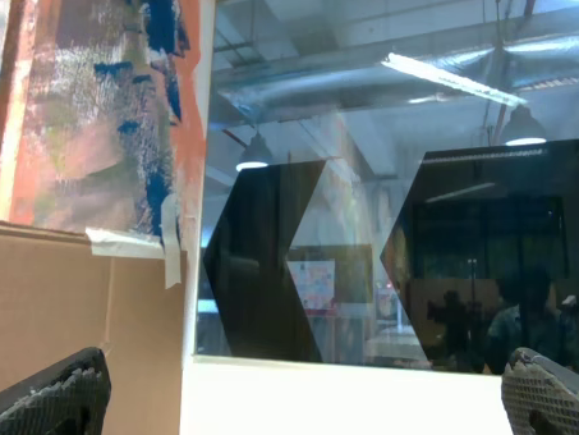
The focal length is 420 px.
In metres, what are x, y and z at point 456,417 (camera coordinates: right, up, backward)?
(0.286, -0.341, -0.690)

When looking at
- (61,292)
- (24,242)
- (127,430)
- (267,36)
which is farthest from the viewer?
(267,36)

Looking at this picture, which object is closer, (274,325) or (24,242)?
(24,242)

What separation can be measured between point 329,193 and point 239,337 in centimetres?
35.7

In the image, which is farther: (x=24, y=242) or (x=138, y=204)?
(x=138, y=204)

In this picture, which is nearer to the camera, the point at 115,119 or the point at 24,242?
the point at 24,242

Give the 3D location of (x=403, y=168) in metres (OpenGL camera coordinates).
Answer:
(0.226, 0.098, -0.818)

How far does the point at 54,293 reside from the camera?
0.61 meters

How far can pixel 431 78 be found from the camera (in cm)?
82.7

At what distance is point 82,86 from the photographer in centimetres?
67.9

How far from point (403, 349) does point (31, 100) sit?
734 millimetres

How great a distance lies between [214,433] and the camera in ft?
2.73

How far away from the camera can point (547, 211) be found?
72.2 centimetres

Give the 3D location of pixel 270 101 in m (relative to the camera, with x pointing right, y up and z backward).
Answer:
(-0.042, 0.260, -0.939)

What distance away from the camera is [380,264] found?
806 mm

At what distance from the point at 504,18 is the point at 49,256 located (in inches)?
35.72

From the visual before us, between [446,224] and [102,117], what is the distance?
0.64m

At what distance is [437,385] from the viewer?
0.71 meters

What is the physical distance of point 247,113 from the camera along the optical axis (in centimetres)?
95.4

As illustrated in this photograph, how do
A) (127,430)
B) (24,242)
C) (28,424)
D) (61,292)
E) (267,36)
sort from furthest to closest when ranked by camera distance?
1. (267,36)
2. (127,430)
3. (61,292)
4. (24,242)
5. (28,424)

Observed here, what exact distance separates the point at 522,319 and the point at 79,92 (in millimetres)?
837

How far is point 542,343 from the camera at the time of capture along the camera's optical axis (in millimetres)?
695

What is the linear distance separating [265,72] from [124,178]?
1.335 ft
